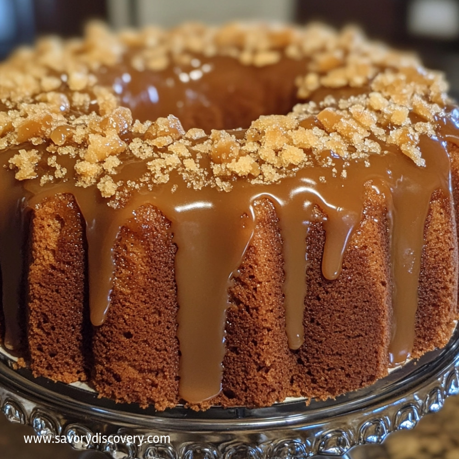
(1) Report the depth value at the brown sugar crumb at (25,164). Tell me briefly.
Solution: Maybe 32.8 cm.
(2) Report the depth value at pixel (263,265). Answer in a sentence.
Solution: It's roughly 31.9 cm from the lens.
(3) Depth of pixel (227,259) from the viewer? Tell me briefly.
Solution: Estimated at 31.4 cm.
